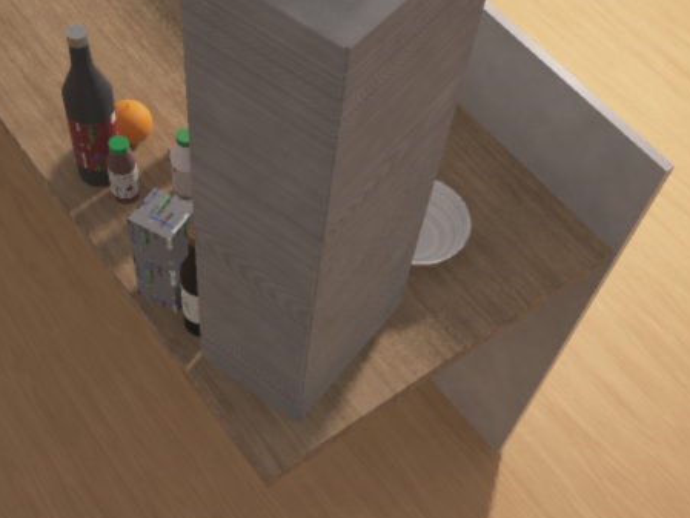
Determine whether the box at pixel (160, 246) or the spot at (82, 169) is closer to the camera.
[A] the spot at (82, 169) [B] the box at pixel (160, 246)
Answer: [B] the box at pixel (160, 246)
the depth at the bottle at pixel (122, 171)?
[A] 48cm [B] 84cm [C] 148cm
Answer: [C] 148cm
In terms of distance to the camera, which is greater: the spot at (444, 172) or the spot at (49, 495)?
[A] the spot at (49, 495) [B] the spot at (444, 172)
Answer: [A] the spot at (49, 495)
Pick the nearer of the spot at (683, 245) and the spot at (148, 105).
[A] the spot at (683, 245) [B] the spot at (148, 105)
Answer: [B] the spot at (148, 105)
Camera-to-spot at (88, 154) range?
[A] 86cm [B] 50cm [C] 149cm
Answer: [C] 149cm
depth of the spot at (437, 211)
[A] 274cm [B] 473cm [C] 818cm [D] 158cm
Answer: [D] 158cm
